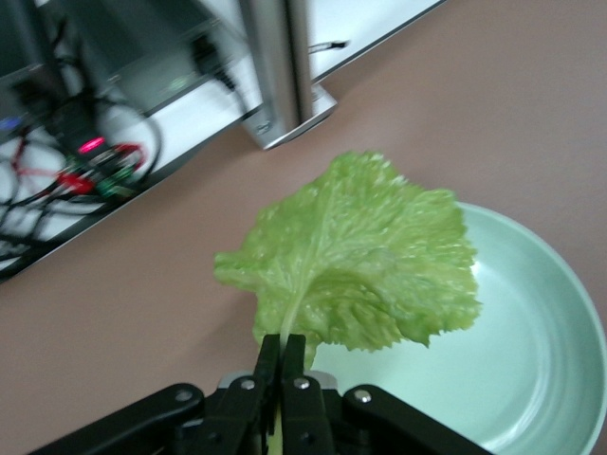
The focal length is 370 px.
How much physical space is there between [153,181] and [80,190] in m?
0.071

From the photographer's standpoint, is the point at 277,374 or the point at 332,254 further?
the point at 332,254

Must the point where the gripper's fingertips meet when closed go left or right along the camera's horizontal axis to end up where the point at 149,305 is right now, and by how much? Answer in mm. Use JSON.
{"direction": "left", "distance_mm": 115}

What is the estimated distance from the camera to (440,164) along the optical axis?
32.6 cm

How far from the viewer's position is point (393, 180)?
189 millimetres

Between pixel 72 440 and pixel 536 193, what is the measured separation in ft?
1.127

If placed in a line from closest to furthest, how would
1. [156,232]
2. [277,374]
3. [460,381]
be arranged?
[277,374] → [460,381] → [156,232]

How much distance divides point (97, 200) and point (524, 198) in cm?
37.9

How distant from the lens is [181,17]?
0.355 m

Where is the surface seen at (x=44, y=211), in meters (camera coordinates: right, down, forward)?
(-0.244, -0.018, 0.338)

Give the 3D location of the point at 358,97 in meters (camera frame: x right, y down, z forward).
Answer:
(0.052, -0.133, 0.361)

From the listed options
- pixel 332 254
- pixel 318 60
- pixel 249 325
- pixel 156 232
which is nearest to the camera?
pixel 332 254

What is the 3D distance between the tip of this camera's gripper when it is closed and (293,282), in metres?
0.040

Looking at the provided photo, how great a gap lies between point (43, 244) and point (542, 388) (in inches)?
16.14

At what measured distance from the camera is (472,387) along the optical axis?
244 mm

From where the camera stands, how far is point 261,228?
192 mm

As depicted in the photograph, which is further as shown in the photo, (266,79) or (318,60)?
(318,60)

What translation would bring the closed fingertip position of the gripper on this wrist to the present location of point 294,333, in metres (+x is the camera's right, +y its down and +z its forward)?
(0.005, -0.015, 0.006)

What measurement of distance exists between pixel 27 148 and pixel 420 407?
0.428m

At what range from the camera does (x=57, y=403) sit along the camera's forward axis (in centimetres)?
26.9

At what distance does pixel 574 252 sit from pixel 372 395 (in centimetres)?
26.1

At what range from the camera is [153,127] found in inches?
14.37

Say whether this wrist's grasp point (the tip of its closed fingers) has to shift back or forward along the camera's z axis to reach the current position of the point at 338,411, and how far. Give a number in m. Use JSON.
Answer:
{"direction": "back", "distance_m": 0.053}

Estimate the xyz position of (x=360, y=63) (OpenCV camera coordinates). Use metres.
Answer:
(0.056, -0.175, 0.379)

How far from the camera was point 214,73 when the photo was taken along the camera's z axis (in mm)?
373

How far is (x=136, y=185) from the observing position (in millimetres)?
341

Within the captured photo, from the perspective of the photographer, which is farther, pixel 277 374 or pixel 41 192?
pixel 41 192
